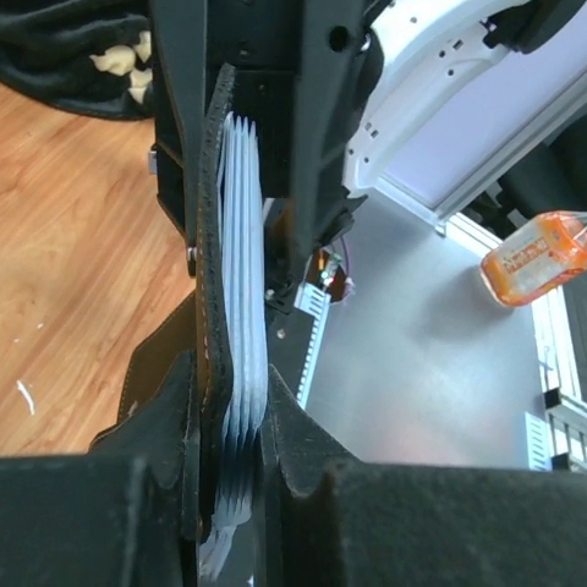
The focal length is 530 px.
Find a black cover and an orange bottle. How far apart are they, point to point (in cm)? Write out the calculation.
Black cover: at (32, 42), depth: about 59.8 cm
Orange bottle: at (547, 253), depth: about 77.9 cm
Gap in the image plane: about 73.2 cm
Depth gap = 77.9 - 59.8 = 18.1 cm
Distance = sqrt(gap in the image plane^2 + depth gap^2) = sqrt(73.2^2 + 18.1^2) = 75.4 cm
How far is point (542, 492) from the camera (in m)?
0.03
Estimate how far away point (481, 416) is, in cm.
70.6
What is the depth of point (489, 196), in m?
2.46
